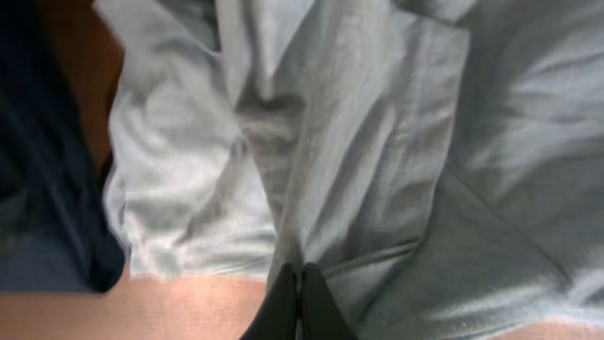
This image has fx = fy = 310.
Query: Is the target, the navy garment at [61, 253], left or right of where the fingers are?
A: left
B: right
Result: A
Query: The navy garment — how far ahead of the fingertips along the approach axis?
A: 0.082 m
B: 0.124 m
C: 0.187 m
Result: A
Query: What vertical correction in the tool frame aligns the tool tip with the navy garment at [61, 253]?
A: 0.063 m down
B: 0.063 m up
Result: A
